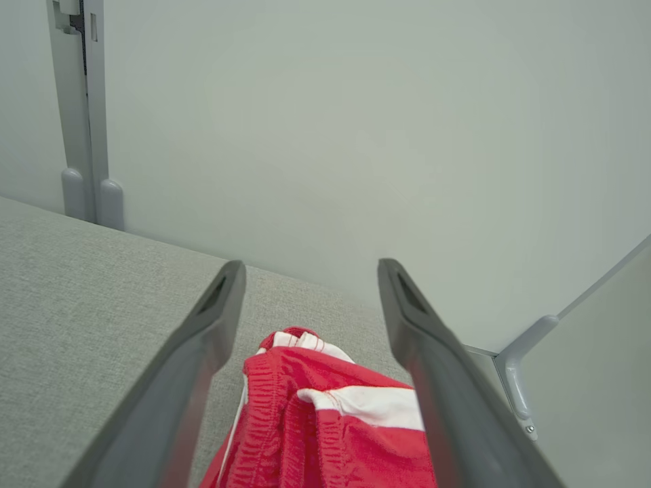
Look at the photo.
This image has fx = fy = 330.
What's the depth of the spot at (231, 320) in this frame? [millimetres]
Roughly 91 millimetres
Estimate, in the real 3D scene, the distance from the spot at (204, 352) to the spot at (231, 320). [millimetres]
Roughly 15 millimetres
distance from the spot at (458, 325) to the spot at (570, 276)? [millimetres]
Roughly 248 millimetres
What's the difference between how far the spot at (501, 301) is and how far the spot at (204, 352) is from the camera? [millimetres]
Roughly 698 millimetres
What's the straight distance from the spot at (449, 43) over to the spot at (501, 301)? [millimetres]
Roughly 555 millimetres
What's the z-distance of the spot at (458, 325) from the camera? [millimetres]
Roughly 820 millimetres
